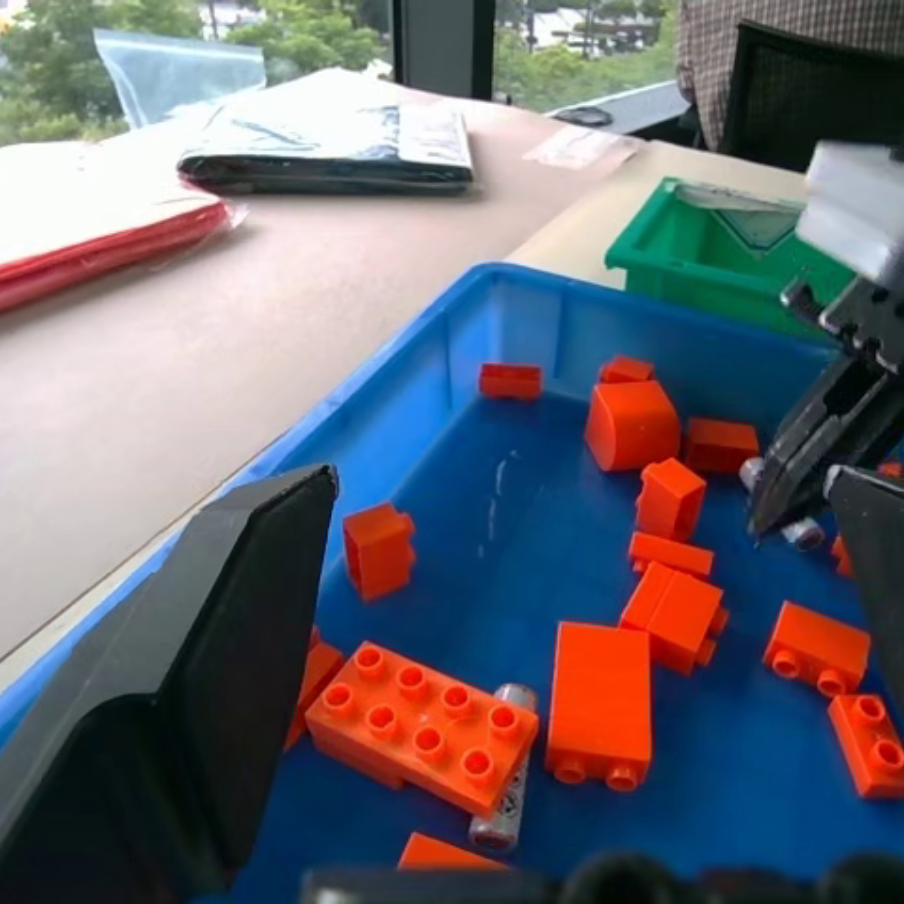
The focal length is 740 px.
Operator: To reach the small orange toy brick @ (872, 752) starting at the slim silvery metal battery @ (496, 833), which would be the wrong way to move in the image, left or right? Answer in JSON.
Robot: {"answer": "left"}
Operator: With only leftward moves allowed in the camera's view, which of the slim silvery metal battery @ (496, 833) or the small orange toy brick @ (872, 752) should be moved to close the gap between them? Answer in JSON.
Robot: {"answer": "the small orange toy brick"}
